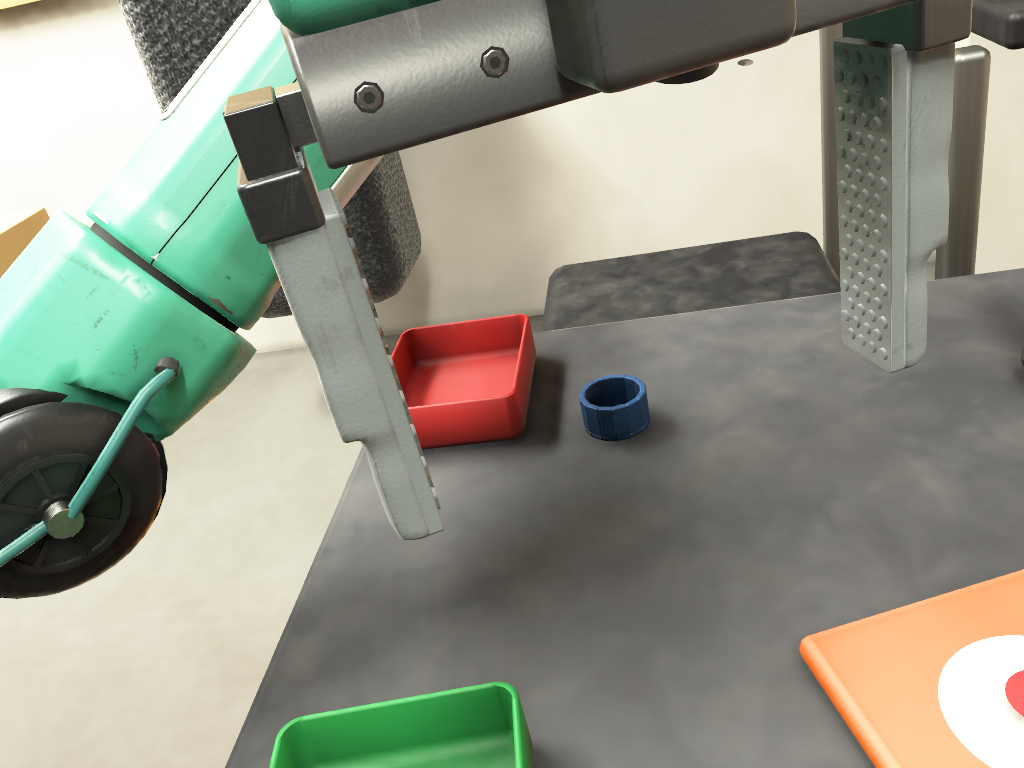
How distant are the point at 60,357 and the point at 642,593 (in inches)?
11.42

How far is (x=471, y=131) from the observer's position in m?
2.32

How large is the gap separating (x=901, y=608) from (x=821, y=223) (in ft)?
7.11

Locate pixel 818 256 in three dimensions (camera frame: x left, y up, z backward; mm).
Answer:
(-436, 181, -1218)

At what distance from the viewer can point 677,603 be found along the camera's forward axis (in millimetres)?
410

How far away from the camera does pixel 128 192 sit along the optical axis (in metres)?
0.40

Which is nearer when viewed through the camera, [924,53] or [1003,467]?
[924,53]

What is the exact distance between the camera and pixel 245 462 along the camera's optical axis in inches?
85.81

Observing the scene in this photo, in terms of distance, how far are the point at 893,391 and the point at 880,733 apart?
25.8cm

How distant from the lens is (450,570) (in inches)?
18.21

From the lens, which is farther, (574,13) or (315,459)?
(315,459)

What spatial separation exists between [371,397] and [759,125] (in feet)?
7.47

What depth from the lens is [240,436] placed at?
230.2cm

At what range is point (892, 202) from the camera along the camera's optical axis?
0.600 feet

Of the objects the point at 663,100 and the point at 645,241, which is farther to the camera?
the point at 645,241

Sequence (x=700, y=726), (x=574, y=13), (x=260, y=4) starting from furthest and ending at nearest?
(x=260, y=4) → (x=700, y=726) → (x=574, y=13)

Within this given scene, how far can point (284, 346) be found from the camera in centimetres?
272.9

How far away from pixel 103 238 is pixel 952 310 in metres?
0.53

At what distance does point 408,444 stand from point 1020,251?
7.509 ft

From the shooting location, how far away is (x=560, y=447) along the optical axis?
0.54m

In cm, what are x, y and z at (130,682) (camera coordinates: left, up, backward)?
(70.4, -55.1, -158.2)

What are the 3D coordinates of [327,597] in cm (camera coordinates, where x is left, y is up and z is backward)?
(10.0, -11.6, -46.3)

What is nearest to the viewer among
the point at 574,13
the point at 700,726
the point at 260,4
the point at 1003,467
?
the point at 574,13
